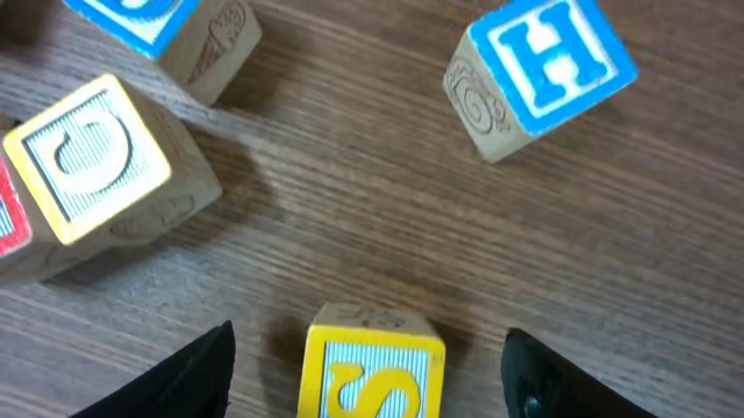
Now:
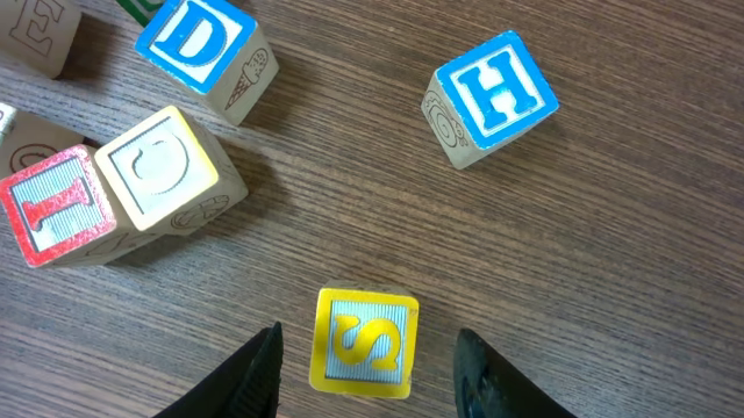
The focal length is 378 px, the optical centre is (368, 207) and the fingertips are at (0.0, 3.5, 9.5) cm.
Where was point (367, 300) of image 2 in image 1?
[374, 343]
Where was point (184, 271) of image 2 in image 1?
[141, 290]
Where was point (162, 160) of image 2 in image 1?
[96, 149]
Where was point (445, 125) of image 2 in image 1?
[477, 105]
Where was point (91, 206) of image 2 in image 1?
out of view
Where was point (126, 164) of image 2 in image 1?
[46, 153]
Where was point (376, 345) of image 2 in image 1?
[385, 405]
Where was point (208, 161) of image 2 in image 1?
[158, 151]
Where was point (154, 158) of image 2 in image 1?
[85, 146]
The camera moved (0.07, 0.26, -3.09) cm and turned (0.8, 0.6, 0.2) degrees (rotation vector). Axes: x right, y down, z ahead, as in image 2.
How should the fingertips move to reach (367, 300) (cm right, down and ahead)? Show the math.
Match in image 1: (374, 343)
Lens distortion: small
Without the rotation = (374, 343) rotated by (-0.8, -0.6, -0.2) degrees = (371, 349)
Shift in y = 349 - 300 = 49 px
Pixels from centre = 349 - 207 = 142 px
Depth = (focal length × move down - pixels from centre × move ahead) / shift = (378 × 0.26 - 142 × (-3.09)) / 49 = (98.28 - (-438.78)) / 49 = 537.06 / 49 = 11.0 cm
Right of the camera = (x - centre x) × depth / focal length = (367 - 368) × 11.0 / 378 = 0.0 cm
Down from the camera = (y - centre y) × depth / focal length = (300 - 207) × 11.0 / 378 = 2.7 cm
Offset = (right, down, depth) - fingertips = (0.0, 2.7, 11.0) - (0.0, 3.5, 9.5) = (0.0, -0.8, 1.5) cm
If I closed now, would that point be between the fingertips? no
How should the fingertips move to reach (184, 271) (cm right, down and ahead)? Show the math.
Match in image 1: (141, 290)
Lens distortion: small
Without the rotation = (141, 290) rotated by (-0.8, -0.6, -0.2) degrees = (135, 297)
Shift in x = 135 - 184 = -49 px
Pixels from centre = 135 - 368 = -233 px
Depth = (focal length × move right - pixels from centre × move ahead) / shift = (378 × 0.07 - (-233) × (-3.09)) / (-49) = (26.46 - 719.97) / (-49) = -693.51 / (-49) = 14.2 cm
Right of the camera = (x - centre x) × depth / focal length = (184 - 368) × 14.2 / 378 = -6.9 cm
Down from the camera = (y - centre y) × depth / focal length = (271 - 207) × 14.2 / 378 = 2.4 cm
Offset = (right, down, depth) - fingertips = (-6.9, 2.4, 14.2) - (0.0, 3.5, 9.5) = (-6.9, -1.1, 4.7) cm
If I closed now, would that point be between the fingertips? no
